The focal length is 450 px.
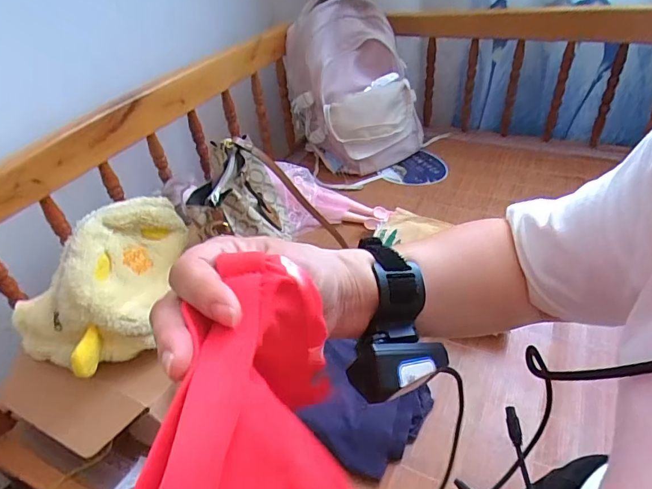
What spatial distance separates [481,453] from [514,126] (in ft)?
3.310

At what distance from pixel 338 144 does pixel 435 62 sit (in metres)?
0.425

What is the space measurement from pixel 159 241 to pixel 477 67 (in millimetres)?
940

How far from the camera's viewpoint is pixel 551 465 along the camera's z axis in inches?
22.04

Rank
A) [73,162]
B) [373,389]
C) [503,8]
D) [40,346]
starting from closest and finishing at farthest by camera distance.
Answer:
[373,389] → [40,346] → [73,162] → [503,8]

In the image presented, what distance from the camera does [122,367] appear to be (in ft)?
2.038

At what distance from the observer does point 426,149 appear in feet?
3.951

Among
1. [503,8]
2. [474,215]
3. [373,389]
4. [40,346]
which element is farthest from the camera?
[503,8]

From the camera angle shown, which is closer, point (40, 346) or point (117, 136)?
point (40, 346)

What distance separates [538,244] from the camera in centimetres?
31.1

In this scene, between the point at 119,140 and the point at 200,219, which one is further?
the point at 119,140

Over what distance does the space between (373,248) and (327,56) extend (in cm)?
90.4

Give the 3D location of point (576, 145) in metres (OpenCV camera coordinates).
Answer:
(0.661, -0.262, 1.150)

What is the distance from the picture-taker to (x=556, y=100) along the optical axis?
113.8 centimetres

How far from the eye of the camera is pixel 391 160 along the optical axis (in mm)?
1145

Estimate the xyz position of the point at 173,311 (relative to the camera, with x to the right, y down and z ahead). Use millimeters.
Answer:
(-65, 29, 195)

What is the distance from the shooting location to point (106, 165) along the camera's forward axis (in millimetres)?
756

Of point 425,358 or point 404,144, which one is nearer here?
point 425,358

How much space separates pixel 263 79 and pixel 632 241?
974 millimetres

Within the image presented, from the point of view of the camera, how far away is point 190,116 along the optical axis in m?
0.883

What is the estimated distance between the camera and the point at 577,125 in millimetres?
1144

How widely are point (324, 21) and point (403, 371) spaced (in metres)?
1.027

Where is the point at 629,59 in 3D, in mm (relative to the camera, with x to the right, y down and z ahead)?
(715, -436, 1018)
